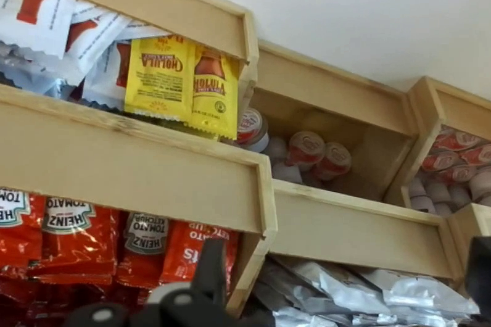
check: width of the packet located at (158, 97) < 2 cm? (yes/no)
no
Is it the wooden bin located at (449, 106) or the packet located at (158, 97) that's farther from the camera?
the wooden bin
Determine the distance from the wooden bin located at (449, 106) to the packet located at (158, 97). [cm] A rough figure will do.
24 cm
